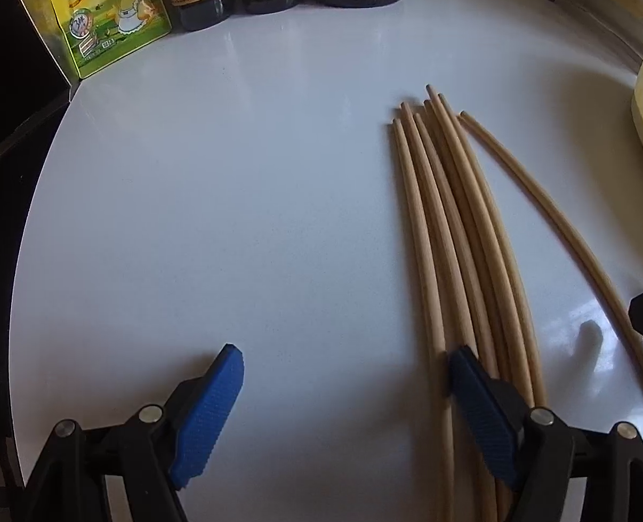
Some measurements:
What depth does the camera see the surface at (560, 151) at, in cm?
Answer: The depth is 15.5 cm.
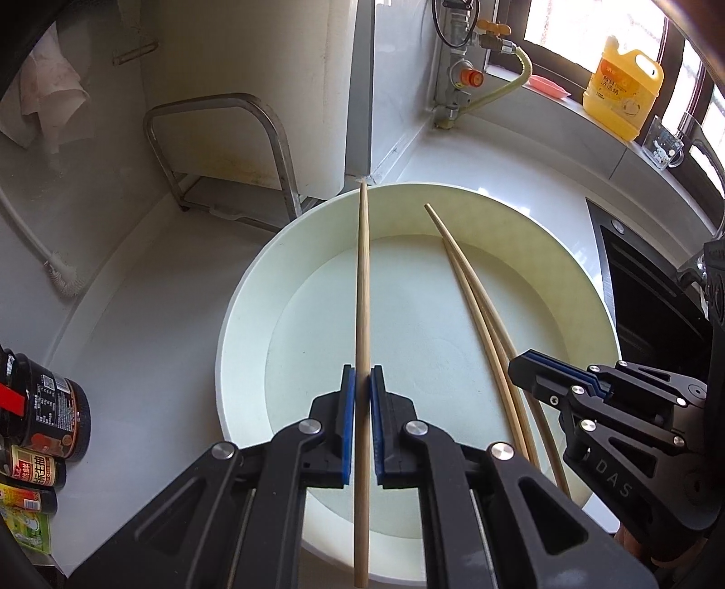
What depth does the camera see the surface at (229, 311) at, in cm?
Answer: The depth is 15.8 cm.
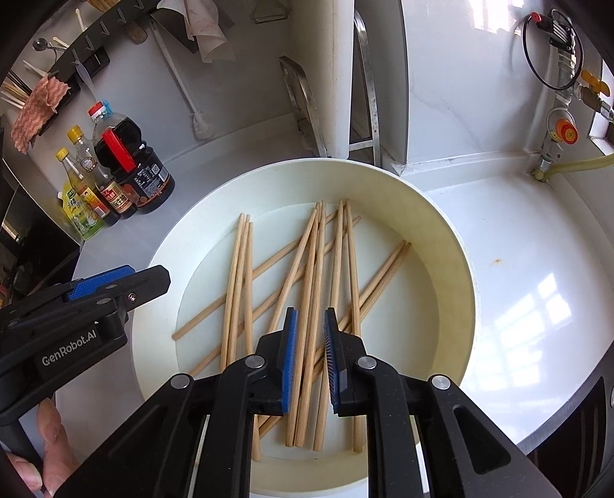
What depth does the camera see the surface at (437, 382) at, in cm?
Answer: The depth is 6.1 cm.
